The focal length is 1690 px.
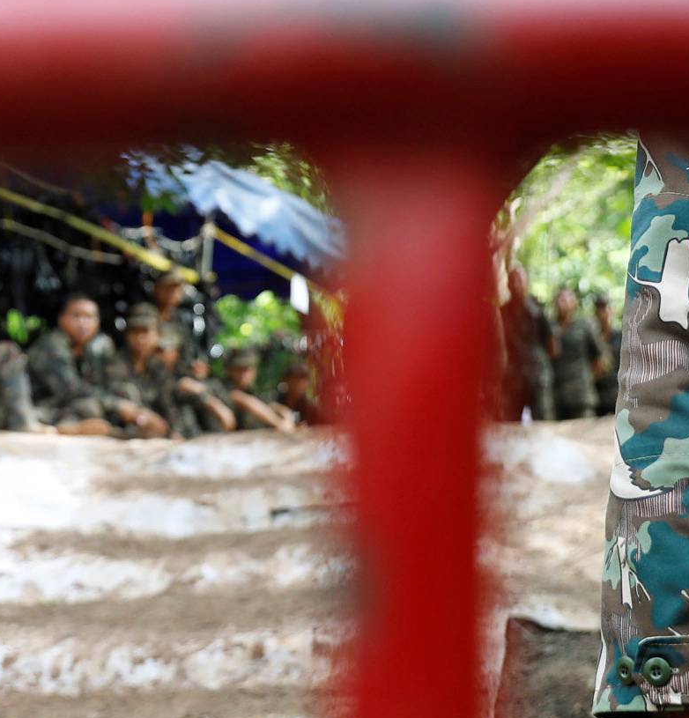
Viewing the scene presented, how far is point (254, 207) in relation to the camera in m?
6.84

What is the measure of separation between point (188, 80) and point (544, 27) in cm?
8

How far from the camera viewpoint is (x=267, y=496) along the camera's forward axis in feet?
24.4

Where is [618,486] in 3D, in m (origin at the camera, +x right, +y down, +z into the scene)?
(0.23, 0.11, 1.43)

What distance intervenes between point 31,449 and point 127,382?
2.89 meters

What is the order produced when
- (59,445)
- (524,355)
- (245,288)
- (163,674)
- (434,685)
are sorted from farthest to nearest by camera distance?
(245,288) > (59,445) > (163,674) > (524,355) > (434,685)

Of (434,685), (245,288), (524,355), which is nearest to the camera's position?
(434,685)

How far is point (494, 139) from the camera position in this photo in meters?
0.39

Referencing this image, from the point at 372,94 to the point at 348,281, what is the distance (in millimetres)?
45

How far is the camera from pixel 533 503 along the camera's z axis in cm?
601

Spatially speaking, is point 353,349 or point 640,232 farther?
point 640,232

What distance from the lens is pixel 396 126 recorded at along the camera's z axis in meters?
0.39

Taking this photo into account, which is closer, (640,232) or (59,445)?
(640,232)

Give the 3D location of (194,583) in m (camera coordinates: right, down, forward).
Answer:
(-0.59, 0.88, 6.72)

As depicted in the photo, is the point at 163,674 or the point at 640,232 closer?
the point at 640,232

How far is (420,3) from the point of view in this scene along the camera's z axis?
384 millimetres

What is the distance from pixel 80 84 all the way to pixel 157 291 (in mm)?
11350

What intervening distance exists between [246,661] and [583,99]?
18.7 ft

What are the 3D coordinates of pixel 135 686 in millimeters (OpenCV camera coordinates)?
(-722, 1127, 5924)

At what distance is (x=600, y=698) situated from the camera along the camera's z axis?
4.53ft

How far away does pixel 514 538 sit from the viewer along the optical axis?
0.42 meters

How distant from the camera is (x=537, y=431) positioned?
7.34 m
